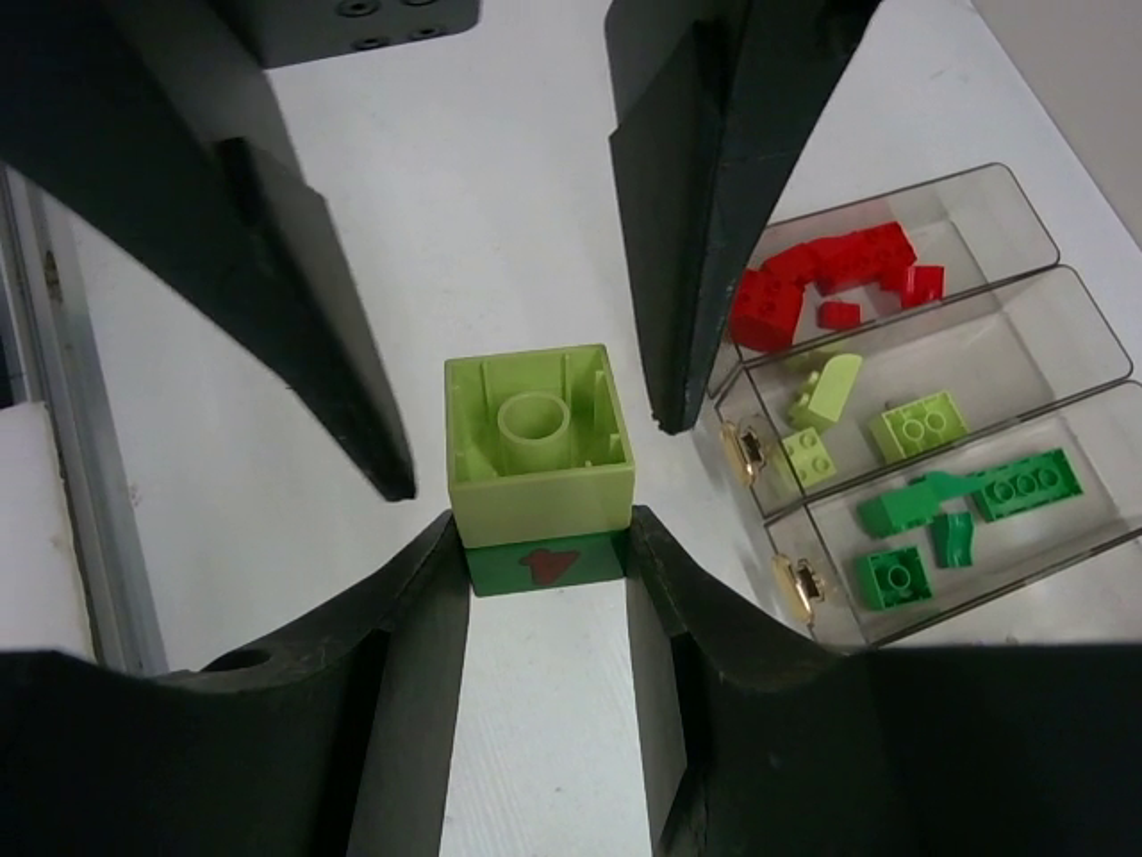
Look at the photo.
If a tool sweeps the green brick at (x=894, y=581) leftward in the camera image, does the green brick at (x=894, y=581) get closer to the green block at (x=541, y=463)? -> yes
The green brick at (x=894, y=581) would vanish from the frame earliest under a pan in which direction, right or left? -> left
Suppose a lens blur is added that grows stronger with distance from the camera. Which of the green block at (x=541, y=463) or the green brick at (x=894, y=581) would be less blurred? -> the green block
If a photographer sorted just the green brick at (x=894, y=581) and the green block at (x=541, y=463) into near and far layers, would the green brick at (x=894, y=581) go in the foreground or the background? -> the background
